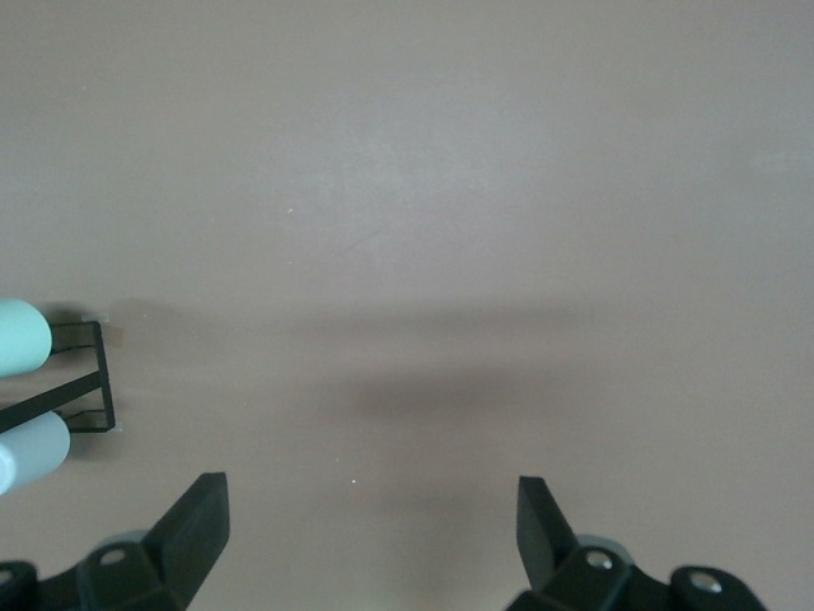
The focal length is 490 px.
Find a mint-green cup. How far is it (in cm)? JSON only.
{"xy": [19, 334], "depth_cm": 45.8}
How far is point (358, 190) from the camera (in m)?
0.546
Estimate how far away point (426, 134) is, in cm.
53.7
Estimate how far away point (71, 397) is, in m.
0.517
